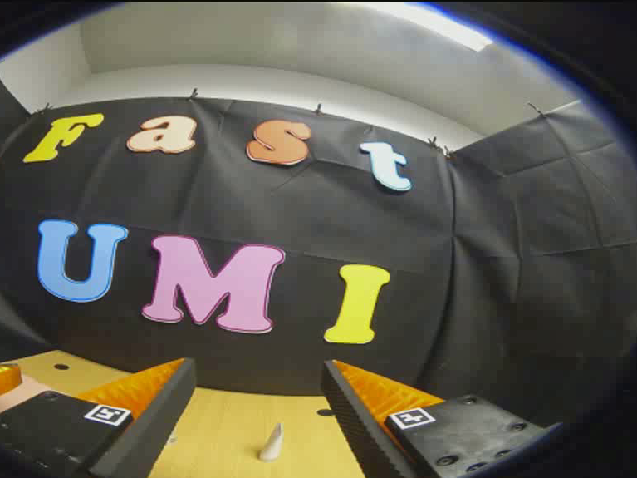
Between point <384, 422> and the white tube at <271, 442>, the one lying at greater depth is the white tube at <271, 442>.
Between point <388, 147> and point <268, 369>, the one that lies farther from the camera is point <388, 147>.
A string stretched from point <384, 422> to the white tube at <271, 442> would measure 46 centimeters.
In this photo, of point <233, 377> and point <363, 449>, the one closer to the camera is point <363, 449>.
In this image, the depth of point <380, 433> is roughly 6 centimeters.
